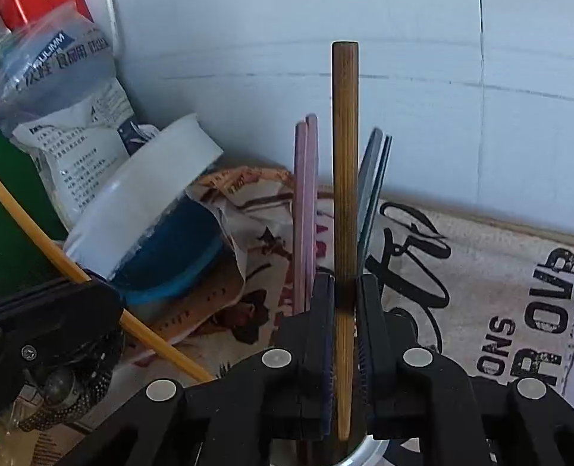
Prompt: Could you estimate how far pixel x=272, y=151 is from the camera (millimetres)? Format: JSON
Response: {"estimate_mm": 371}

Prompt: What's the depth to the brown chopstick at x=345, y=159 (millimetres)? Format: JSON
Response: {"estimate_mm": 100}

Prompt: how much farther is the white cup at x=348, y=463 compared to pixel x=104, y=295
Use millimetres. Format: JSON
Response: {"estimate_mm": 49}

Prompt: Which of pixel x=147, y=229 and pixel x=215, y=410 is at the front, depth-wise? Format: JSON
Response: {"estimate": "pixel x=215, y=410"}

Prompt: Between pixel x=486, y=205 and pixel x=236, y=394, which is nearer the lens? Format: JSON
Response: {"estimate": "pixel x=236, y=394"}

